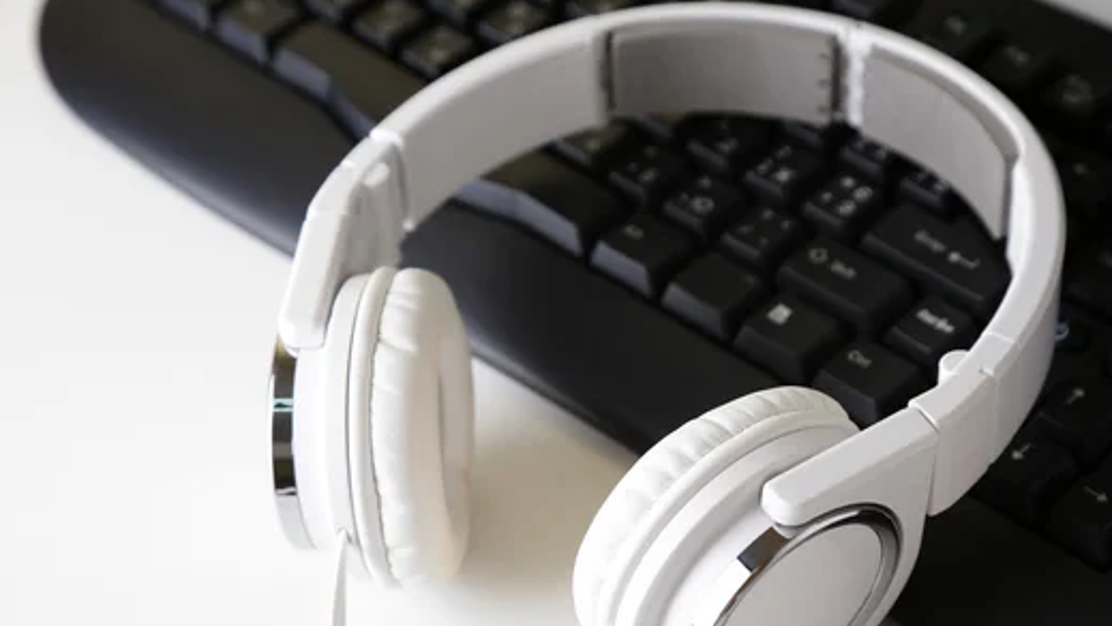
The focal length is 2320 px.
Prompt: Of the silver accent ring on ear cup near (748, 579) and the enter key near (941, 256), which has the smaller depth? Tell me briefly.
Response: That's the silver accent ring on ear cup.

Prompt: Which one is closer to the lens, the white headphone near (733, 474) or the headphone headband, in this image? Tell me briefly.
Response: The nearer one is the white headphone.

Prompt: please estimate depth for pixel (234, 67)
Report lengths in cm. Tell me briefly.
Response: Maybe 62.4 cm.

Prompt: i need the depth for the ear cup near (412, 427)
Report lengths in cm. Tell me briefly.
Response: It's 47.8 cm away.

